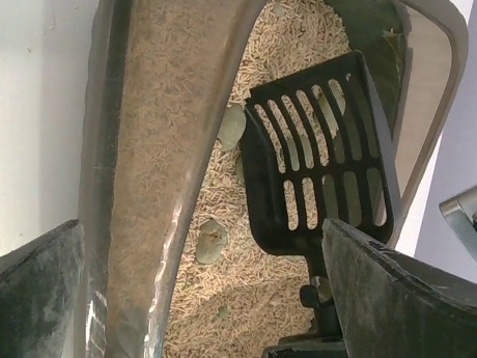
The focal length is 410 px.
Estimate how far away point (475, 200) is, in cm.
18.6
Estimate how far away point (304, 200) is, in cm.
25.7
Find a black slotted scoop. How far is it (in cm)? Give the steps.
Position in the image: (316, 140)
Endpoints: (247, 196), (392, 145)
Size in pixels = sqrt((392 - 247)^2 + (196 - 145)^2) = 154 px
Physical size: about 9.9 cm
Distance from the camera = focal length * physical size / size in pixels = 410 * 9.9 / 154 = 26.4 cm
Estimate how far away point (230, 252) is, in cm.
30.8
